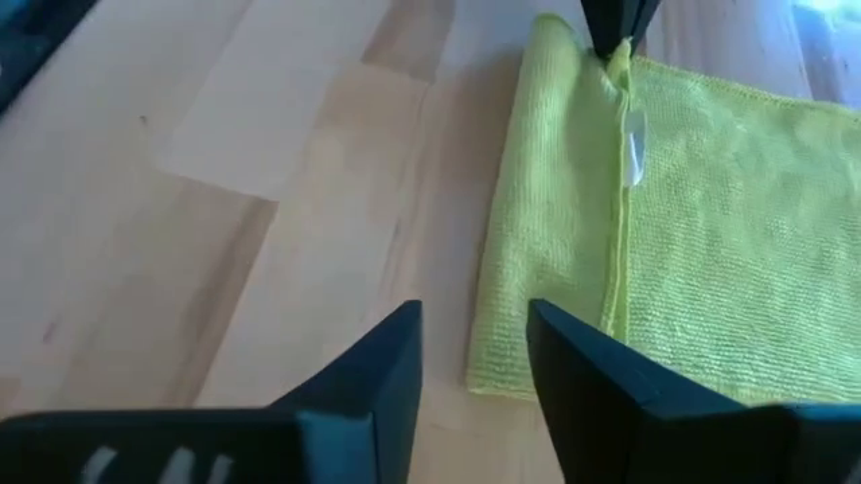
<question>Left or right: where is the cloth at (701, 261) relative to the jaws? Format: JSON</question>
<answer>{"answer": "right"}</answer>
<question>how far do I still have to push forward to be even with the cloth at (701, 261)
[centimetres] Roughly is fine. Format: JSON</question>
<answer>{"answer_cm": 6}</answer>
